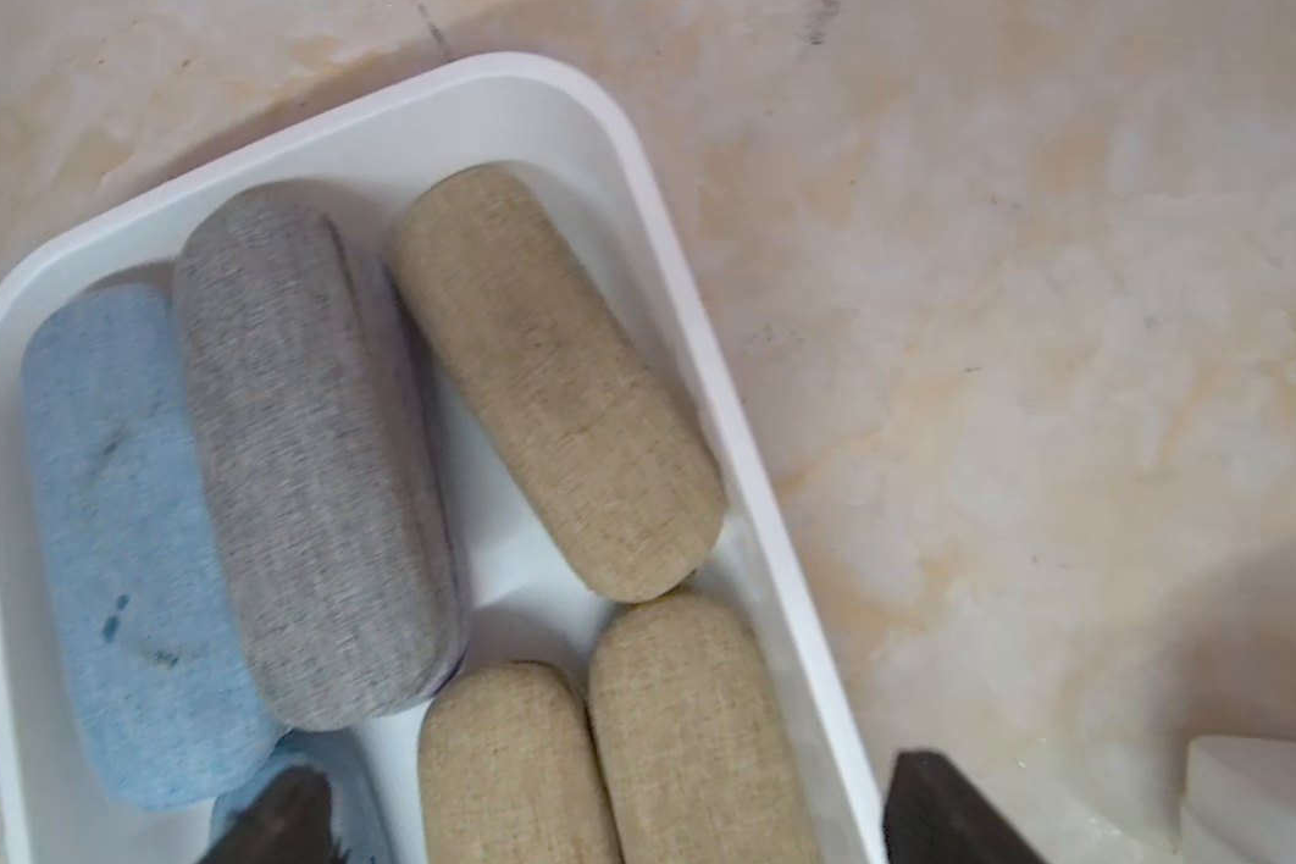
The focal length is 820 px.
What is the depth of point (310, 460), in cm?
26.0
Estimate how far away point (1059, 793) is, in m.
0.276
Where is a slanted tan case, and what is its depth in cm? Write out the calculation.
Position in the image: (552, 393)
Edge pixels: (432, 186), (689, 576)
Span in the image = √((689 − 432)² + (576 − 186)²) = 467 px
Physical span ≈ 16.4 cm
Depth = focal length × physical span / span in the image = 820 × 16.4 / 467 = 28.8 cm
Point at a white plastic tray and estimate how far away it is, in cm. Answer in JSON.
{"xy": [316, 136], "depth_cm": 28.1}
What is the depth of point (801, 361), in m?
0.319
